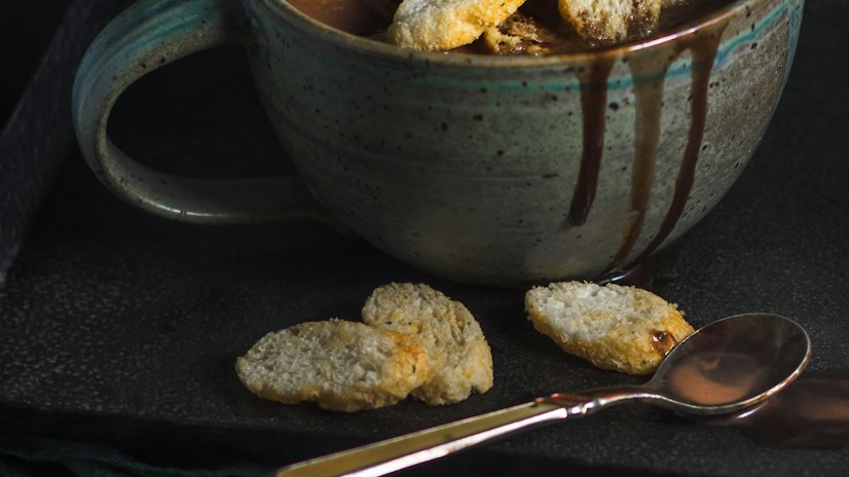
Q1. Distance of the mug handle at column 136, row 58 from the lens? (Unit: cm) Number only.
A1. 53.3

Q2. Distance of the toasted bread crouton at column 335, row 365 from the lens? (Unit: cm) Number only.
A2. 51.6

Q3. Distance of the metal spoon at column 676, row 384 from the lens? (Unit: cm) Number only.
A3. 51.4

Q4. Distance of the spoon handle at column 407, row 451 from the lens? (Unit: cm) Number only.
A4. 48.4

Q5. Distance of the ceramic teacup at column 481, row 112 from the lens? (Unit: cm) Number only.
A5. 50.5

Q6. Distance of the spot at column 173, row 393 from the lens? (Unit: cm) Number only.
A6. 52.8

